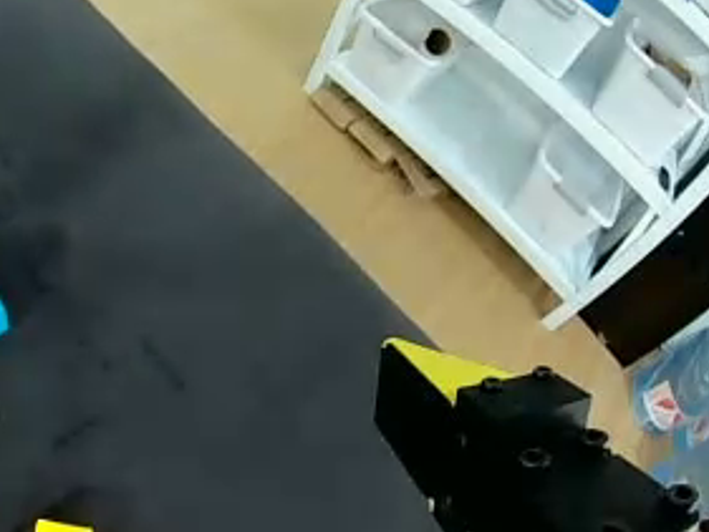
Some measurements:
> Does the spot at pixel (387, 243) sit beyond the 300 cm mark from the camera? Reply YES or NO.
NO.
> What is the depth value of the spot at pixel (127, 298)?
34.5 cm.
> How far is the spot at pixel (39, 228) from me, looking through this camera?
33.7 cm.
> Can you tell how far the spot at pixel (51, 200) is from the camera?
35.3 cm.
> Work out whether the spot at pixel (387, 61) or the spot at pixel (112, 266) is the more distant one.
The spot at pixel (387, 61).
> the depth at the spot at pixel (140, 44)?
147.5 cm.
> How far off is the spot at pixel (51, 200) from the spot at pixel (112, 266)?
7.4 cm.
